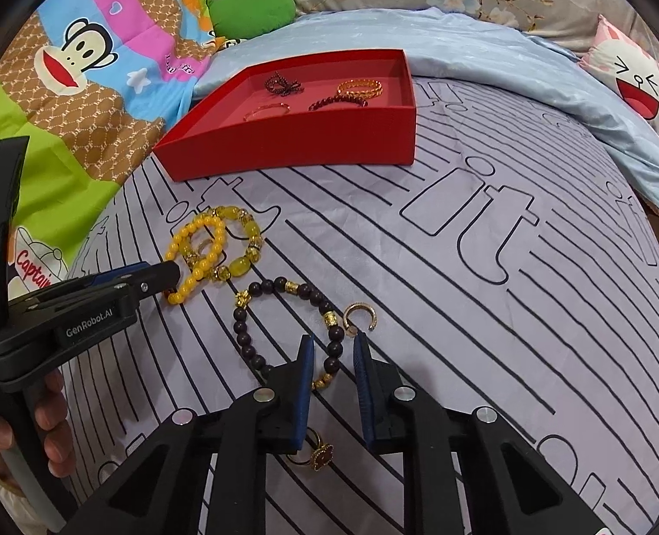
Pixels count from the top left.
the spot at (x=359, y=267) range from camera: 153 mm
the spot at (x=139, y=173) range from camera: 287 mm
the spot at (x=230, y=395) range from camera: 125 mm
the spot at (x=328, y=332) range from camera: 134 mm
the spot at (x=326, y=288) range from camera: 150 mm
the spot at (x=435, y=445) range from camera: 52 mm
